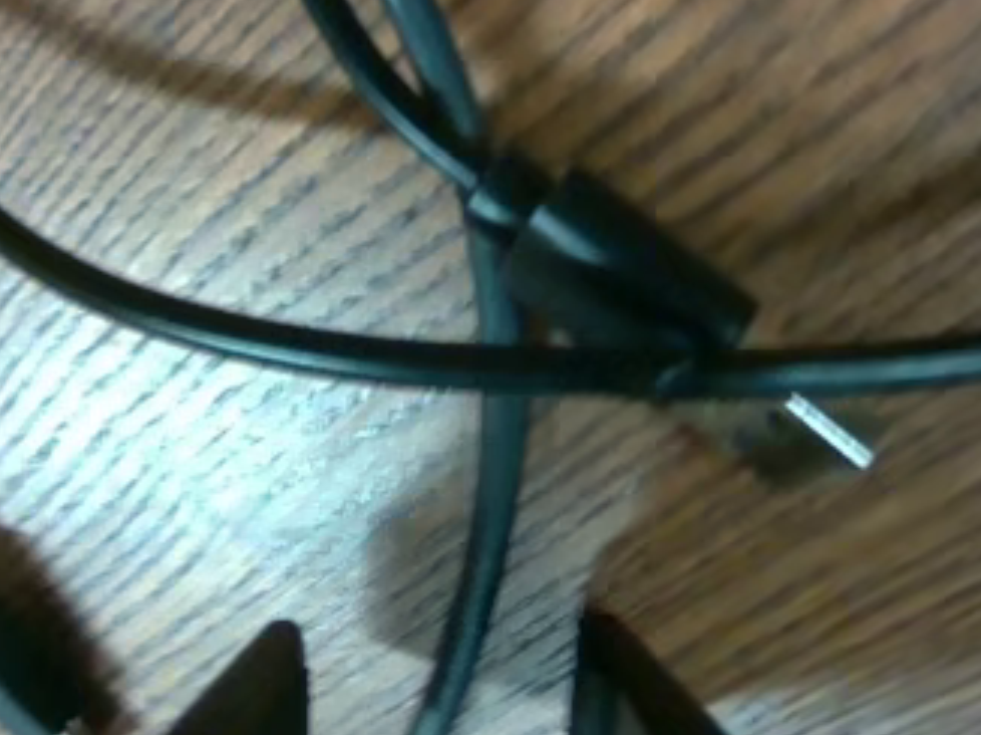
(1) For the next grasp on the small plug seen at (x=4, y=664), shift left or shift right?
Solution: The small plug seen at (x=4, y=664)? left.
